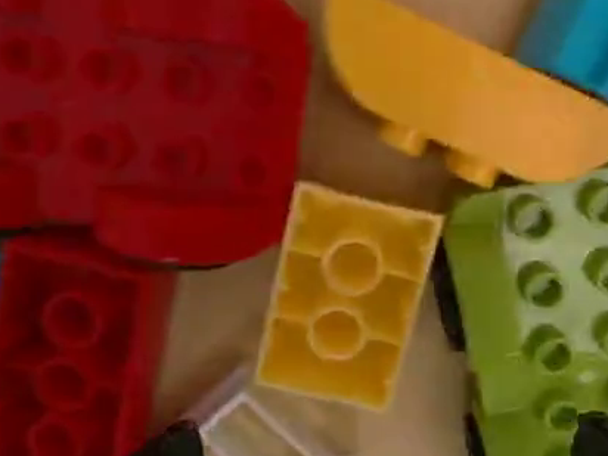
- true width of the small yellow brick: 3.2 cm.
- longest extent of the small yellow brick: 4.7 cm.
